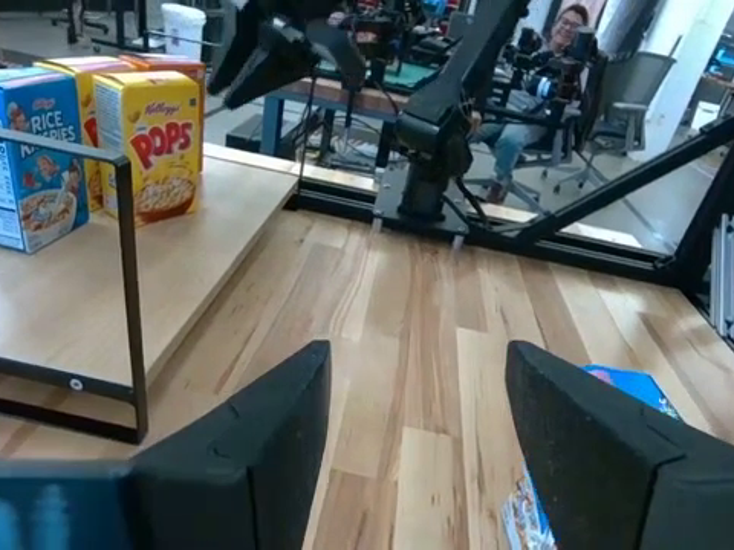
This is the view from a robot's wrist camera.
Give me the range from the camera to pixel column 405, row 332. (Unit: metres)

0.455

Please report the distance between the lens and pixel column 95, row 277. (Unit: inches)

14.6

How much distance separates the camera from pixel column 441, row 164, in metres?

0.612

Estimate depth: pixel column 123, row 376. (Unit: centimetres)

28.7

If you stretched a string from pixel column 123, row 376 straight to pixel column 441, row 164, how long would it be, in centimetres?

44.5

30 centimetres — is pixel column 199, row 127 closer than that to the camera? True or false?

false

